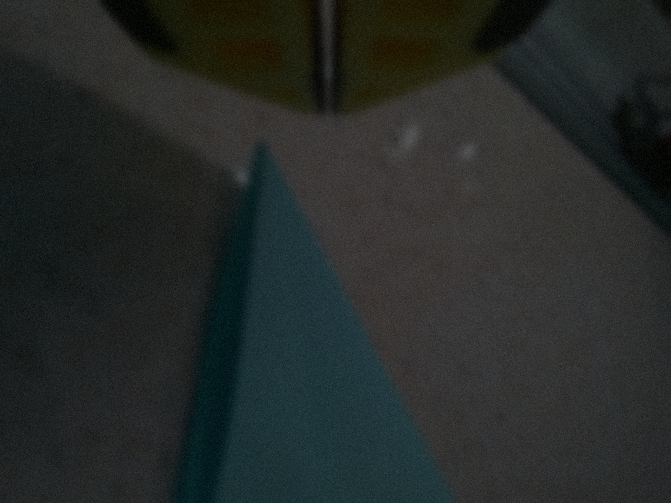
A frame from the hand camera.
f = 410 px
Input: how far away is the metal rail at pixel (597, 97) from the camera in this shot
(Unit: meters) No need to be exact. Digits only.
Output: 0.35
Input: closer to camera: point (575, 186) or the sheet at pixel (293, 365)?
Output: sheet at pixel (293, 365)
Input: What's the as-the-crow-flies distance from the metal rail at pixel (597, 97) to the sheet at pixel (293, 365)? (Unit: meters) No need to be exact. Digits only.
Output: 0.38
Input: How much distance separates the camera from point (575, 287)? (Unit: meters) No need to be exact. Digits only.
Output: 0.22
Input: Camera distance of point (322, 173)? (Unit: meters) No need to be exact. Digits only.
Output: 0.13
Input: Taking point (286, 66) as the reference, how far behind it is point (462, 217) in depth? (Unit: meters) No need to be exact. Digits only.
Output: 0.10
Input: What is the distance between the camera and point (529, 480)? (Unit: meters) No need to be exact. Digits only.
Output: 0.15
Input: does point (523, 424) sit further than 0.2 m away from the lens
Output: Nope.
